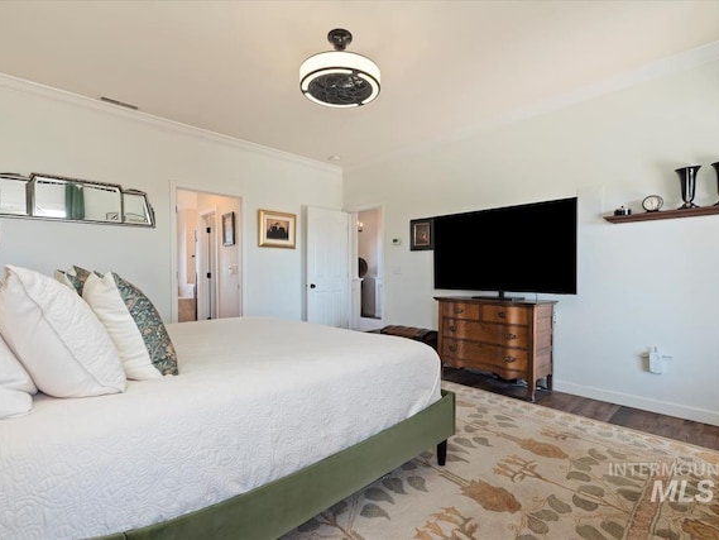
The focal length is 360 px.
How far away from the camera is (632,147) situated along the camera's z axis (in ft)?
9.73

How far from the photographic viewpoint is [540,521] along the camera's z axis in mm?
1615

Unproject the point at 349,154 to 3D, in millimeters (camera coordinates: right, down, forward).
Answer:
(-139, -1583, 5008)

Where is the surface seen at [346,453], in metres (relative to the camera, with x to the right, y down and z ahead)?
(-0.05, 0.76, 1.52)

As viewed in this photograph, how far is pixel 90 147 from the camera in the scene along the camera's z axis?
3459mm

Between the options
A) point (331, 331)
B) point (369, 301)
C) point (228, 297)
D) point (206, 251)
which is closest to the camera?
point (331, 331)

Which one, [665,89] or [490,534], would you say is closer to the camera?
[490,534]

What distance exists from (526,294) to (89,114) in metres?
4.55

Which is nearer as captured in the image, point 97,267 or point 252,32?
point 252,32

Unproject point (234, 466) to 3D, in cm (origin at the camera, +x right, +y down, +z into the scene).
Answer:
(-41, 65, 120)

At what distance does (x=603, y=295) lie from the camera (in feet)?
10.3

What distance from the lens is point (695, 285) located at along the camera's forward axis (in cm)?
268

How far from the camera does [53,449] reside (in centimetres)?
91

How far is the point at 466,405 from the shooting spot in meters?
2.97

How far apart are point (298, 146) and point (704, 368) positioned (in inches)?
176

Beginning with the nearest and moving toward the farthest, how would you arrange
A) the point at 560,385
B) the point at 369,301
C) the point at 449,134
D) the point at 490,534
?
the point at 490,534
the point at 560,385
the point at 449,134
the point at 369,301

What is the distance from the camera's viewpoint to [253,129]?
4107 millimetres

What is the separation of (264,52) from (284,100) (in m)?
0.76

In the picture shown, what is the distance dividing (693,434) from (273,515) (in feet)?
9.37

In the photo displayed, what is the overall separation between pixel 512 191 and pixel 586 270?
3.42ft

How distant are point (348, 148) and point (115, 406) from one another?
4.22 meters

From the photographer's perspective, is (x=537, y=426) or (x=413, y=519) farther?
(x=537, y=426)

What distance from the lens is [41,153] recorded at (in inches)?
127
